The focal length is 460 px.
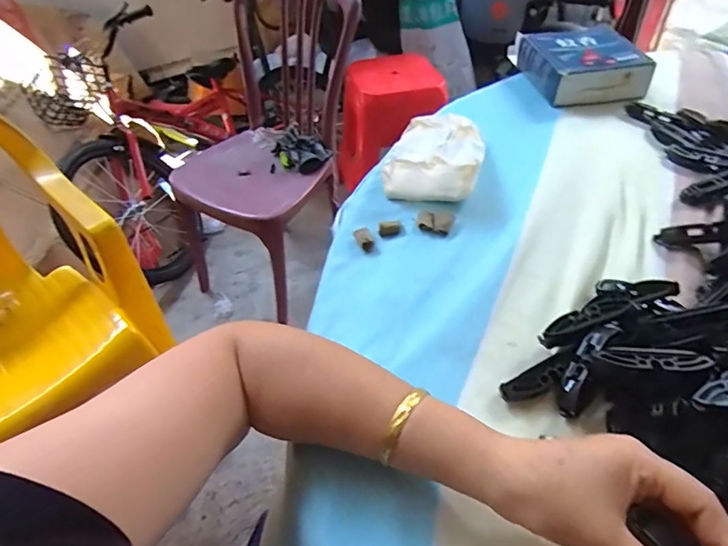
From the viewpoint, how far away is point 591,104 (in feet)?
2.146

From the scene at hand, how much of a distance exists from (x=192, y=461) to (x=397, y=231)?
0.294 metres

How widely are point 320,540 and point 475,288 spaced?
0.244 m

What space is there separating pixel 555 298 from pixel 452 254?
0.104 meters

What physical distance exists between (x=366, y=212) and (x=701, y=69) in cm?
62.4

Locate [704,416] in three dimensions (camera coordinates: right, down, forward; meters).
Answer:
(0.218, 0.092, 0.302)

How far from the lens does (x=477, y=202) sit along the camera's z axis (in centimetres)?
52.1

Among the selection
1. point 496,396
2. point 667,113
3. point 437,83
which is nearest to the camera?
point 496,396

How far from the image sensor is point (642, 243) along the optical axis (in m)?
0.467

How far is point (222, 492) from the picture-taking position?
3.699 ft

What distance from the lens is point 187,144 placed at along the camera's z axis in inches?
85.65

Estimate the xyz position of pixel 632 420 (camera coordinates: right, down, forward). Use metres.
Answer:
(0.186, 0.102, 0.326)

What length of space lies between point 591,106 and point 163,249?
157.8cm

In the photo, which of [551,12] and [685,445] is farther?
[551,12]

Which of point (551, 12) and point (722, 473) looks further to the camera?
point (551, 12)

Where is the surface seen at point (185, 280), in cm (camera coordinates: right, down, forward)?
(-64.5, 2.4, 166.7)

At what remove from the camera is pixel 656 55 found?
2.636 ft

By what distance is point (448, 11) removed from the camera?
195.8 centimetres

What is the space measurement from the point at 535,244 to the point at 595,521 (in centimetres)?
28.5

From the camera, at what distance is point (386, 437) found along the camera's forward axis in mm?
288

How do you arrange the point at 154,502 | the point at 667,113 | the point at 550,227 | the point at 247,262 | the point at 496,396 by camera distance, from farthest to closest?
1. the point at 247,262
2. the point at 667,113
3. the point at 550,227
4. the point at 496,396
5. the point at 154,502

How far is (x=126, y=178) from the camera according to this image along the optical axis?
164.3cm

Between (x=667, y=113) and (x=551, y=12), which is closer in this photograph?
(x=667, y=113)
